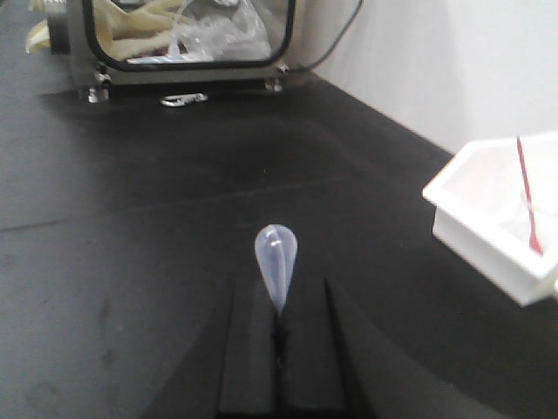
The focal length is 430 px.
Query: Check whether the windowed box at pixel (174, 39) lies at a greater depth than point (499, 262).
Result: yes
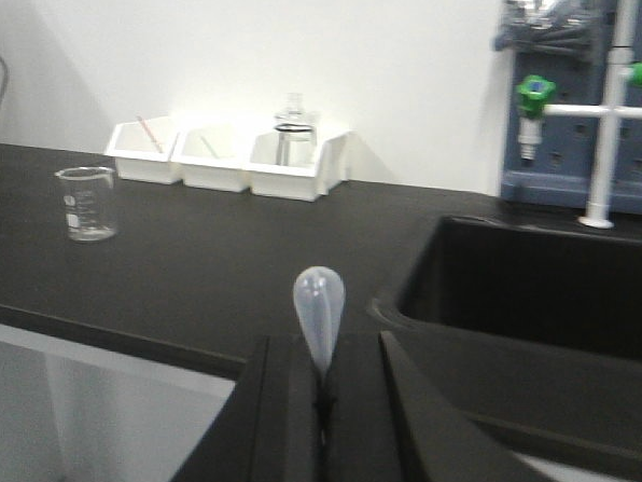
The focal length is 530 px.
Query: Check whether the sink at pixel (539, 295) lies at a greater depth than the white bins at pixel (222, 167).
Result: no
